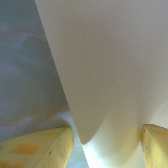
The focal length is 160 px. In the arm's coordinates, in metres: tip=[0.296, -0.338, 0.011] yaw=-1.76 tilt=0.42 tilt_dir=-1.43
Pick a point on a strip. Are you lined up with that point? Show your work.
Strip: pixel (122, 55)
Spot straight below the gripper: (102, 119)
Error right in the image ≈ 0.010 m
Error up in the image ≈ 0.040 m
Image right, in the arm's axes = (cos(yaw), sin(yaw)) = (cos(-1.76), sin(-1.76)) = (-0.188, -0.982)
Image up, in the arm's axes = (-sin(yaw), cos(yaw)) = (0.982, -0.188)
Move = error right · image right + error up · image up = 0.010 · (-0.188, -0.982) + 0.040 · (0.982, -0.188) = (0.037, -0.017) m
Target = tip + move = (0.296, -0.338) + (0.037, -0.017) = (0.333, -0.355) m
Distance to move = √(0.037² + (-0.017)²) = 0.041 m
Lined up (within 0.02 m)? 0.041 ≥ 0.02, so no
